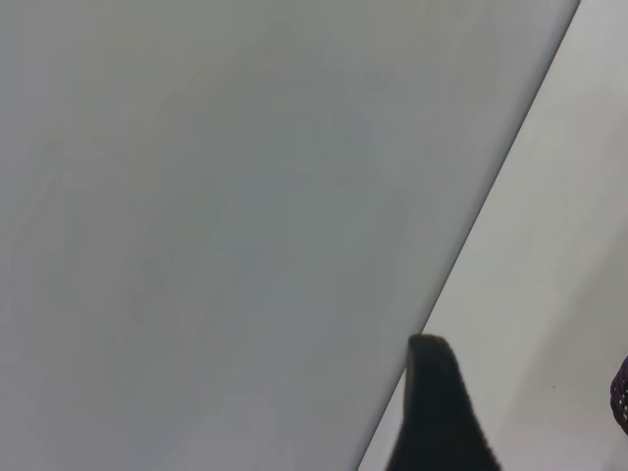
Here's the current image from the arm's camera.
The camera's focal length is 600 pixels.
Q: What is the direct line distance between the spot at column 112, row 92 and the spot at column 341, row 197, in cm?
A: 22.3 cm
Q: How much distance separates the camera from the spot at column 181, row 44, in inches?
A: 17.5 in
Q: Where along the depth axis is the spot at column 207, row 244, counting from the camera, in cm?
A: 51.3 cm
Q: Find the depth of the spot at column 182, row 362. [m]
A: 0.542 m
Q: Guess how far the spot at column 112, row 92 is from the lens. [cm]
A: 43.5 cm
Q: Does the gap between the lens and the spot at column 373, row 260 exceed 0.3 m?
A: yes
